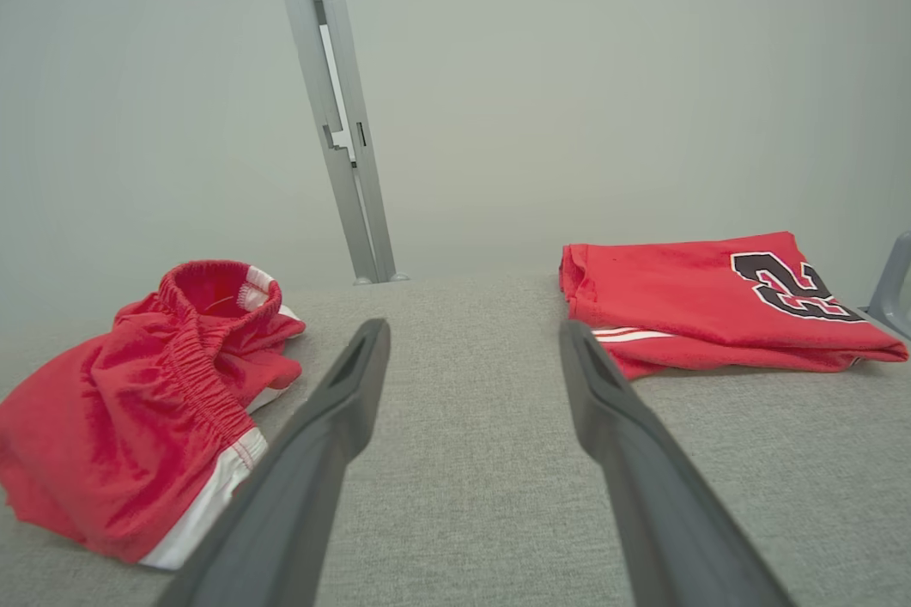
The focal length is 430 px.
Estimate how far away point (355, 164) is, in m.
0.686
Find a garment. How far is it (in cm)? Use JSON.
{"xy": [141, 400], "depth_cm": 21.5}
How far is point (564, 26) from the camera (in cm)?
59.7
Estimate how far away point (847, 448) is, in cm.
22.9
